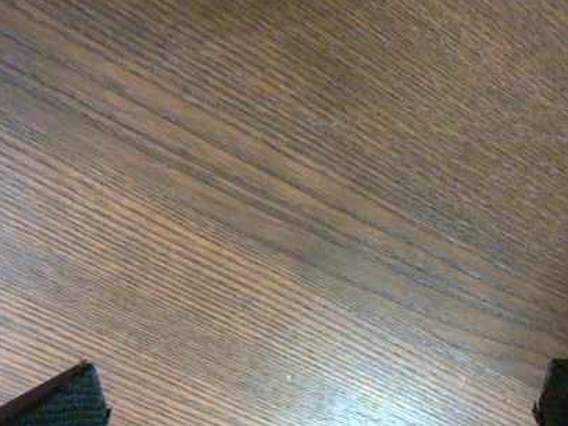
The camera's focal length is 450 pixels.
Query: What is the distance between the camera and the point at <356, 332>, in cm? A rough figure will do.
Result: 16 centimeters.
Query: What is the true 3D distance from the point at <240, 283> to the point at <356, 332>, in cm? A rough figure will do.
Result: 4 centimeters.
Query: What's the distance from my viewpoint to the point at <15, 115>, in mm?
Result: 139 millimeters.
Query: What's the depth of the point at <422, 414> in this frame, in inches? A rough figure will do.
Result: 6 inches.
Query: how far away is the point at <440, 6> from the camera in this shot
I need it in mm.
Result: 142 millimeters.
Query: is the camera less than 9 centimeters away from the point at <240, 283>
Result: No.
